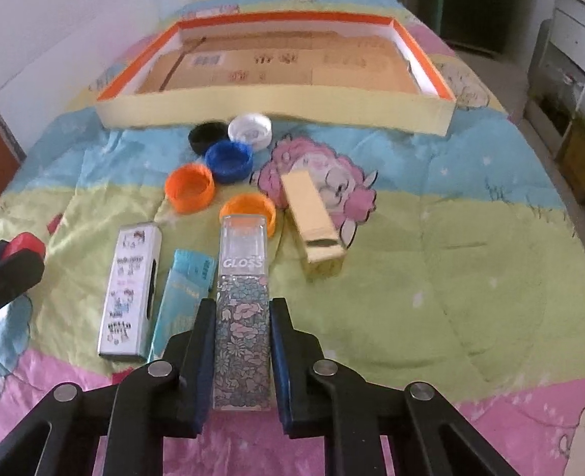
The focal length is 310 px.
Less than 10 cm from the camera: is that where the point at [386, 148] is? Nope.
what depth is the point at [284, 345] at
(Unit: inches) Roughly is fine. 4 in.
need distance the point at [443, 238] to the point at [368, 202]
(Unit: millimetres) 50 mm.
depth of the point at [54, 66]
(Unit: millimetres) 256 mm.
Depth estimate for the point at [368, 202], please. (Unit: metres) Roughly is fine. 0.18 m.
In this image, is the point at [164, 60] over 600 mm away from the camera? Nope.
